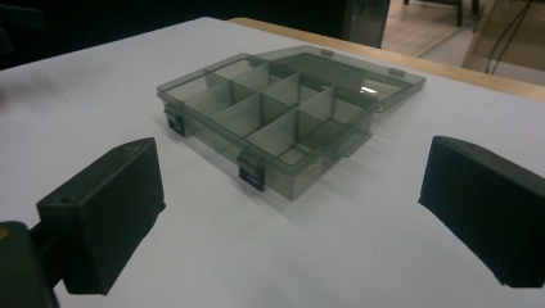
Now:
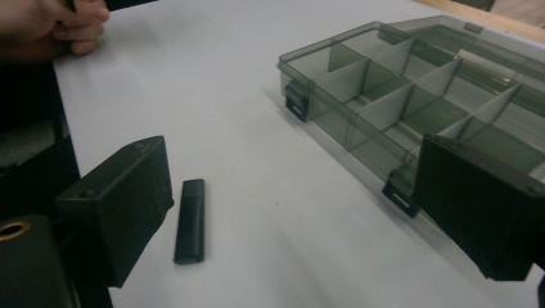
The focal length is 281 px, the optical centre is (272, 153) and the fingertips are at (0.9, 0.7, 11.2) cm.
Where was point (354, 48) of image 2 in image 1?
[224, 75]
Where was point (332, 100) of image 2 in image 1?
[195, 114]
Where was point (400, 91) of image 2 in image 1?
[250, 100]
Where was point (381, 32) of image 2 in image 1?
[250, 61]
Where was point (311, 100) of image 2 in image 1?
[184, 117]
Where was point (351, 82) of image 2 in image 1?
[221, 101]
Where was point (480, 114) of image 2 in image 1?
[307, 109]
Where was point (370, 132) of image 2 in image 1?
[221, 131]
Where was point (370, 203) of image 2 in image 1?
[232, 187]
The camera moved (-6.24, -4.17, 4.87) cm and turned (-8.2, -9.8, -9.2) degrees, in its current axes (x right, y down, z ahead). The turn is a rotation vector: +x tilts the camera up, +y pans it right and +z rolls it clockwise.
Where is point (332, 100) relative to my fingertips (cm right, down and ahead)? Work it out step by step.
In image 1: (195, 114)
Lens distortion: small
With the camera's turn undone = (195, 114) rotated by (8.2, 9.8, 9.2) degrees = (253, 66)
Parallax in x = 253 − 332 = -79 px
Pixels from centre = 253 − 272 = -19 px
Depth = (focal length × move right − pixels from centre × move ahead) / parallax = (281 × (-6.24) − (-19) × 4.87) / (-79) = (-1753.44 − (-92.53)) / (-79) = -1660.91 / (-79) = 21.0 cm
Right of the camera = (x − centre x) × depth / focal length = (332 − 272) × 21.0 / 281 = 4.5 cm
Down from the camera = (y − centre y) × depth / focal length = (100 − 153) × 21.0 / 281 = -4.0 cm
Offset = (right, down, depth) − fingertips = (4.5, -4.0, 21.0) − (0.9, 0.7, 11.2) = (3.6, -4.7, 9.8) cm
Would closing now pinch that exact spot? no
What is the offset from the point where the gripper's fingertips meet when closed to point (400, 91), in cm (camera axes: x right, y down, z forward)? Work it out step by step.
In image 1: (250, 100)
Lens distortion: small
With the camera's turn undone = (250, 100) rotated by (8.2, 9.8, 9.2) degrees = (311, 58)
Parallax in x = 311 − 400 = -89 px
Pixels from centre = 311 − 272 = 39 px
Depth = (focal length × move right − pixels from centre × move ahead) / parallax = (281 × (-6.24) − 39 × 4.87) / (-89) = (-1753.44 − 189.93) / (-89) = -1943.37 / (-89) = 21.8 cm
Right of the camera = (x − centre x) × depth / focal length = (400 − 272) × 21.8 / 281 = 9.9 cm
Down from the camera = (y − centre y) × depth / focal length = (91 − 153) × 21.8 / 281 = -4.8 cm
Offset = (right, down, depth) − fingertips = (9.9, -4.8, 21.8) − (0.9, 0.7, 11.2) = (9.0, -5.5, 10.6) cm
Would closing now pinch that exact spot? no
